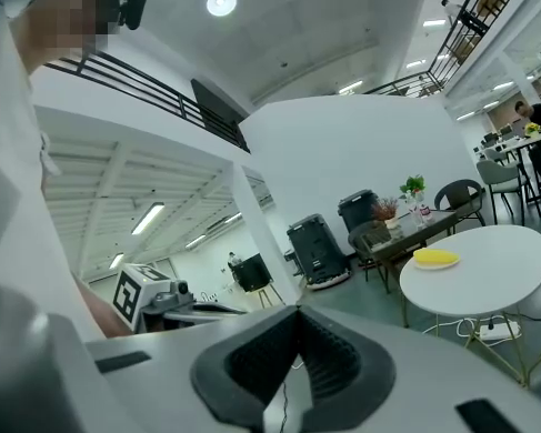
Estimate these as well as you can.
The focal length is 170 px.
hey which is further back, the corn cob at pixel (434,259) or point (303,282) Point (303,282) lies farther out.
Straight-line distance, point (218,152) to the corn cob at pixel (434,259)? It comes to 8.8 ft.
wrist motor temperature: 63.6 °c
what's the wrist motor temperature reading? 63.6 °c
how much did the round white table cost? can't tell from the photo
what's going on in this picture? a gripper is in the foreground of a big white indoor space with tables, chairs, plants, black cases and a yellow object on a round white table.
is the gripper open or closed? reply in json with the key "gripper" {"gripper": "open"}
